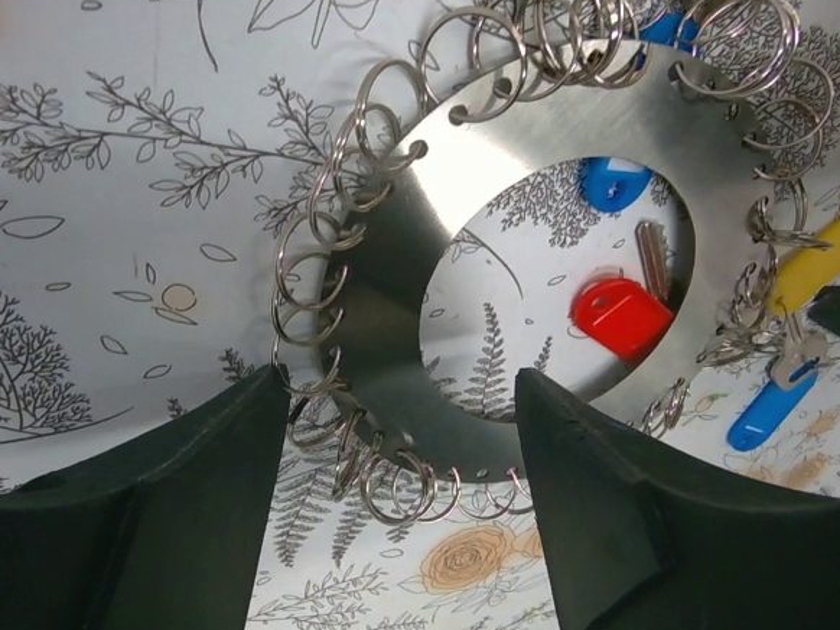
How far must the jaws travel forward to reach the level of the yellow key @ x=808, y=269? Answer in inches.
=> 2.1 in
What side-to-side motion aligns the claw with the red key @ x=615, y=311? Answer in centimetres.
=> 6.6 cm right
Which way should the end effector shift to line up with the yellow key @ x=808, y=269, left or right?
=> right
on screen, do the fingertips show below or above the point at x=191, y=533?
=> above
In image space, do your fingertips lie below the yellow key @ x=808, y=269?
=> yes
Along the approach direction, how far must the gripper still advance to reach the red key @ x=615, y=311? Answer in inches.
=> 1.1 in
